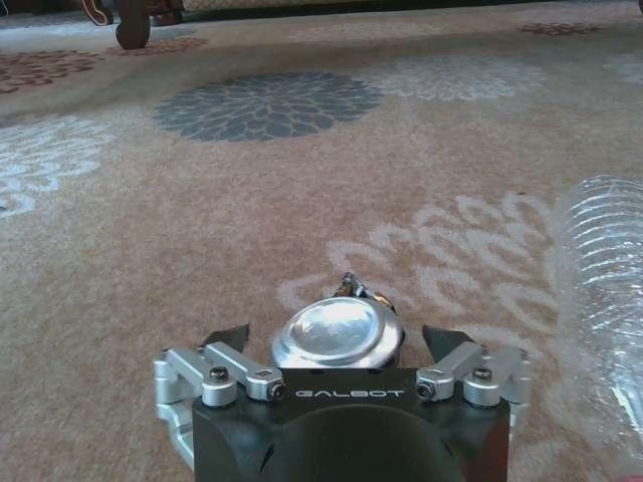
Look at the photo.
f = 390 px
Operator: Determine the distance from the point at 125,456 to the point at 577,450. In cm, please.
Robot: 21.4cm
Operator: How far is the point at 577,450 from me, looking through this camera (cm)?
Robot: 17.9cm
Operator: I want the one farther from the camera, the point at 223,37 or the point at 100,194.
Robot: the point at 223,37
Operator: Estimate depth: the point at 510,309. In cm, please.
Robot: 25.1cm
